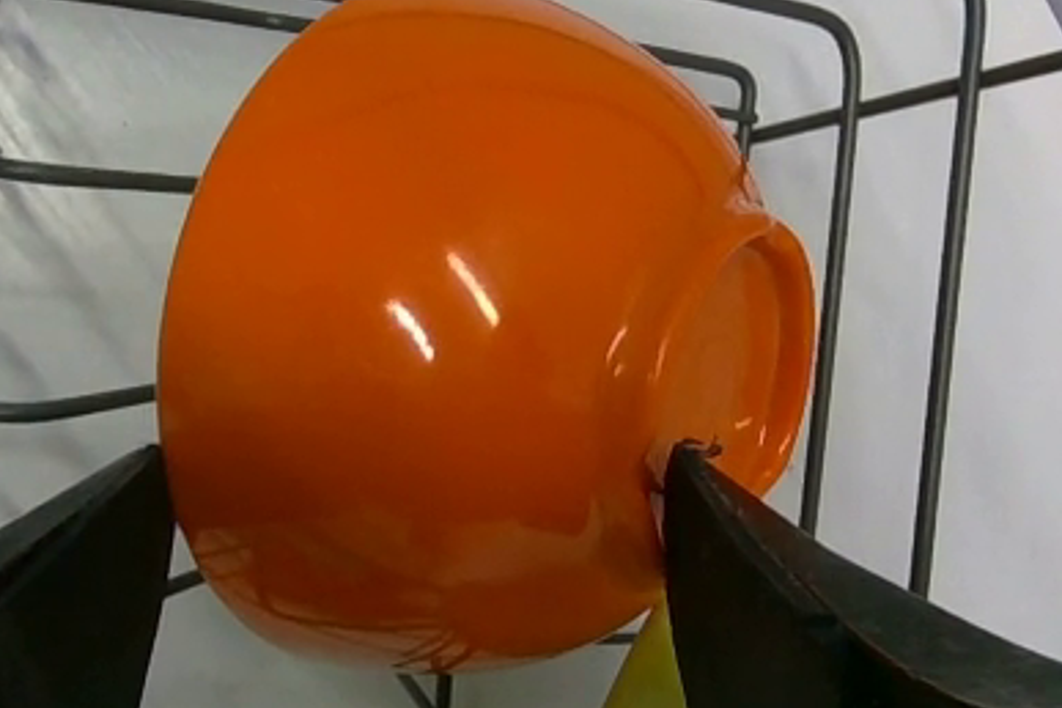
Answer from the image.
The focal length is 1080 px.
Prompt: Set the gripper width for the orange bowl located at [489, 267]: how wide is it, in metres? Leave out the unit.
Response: 0.092

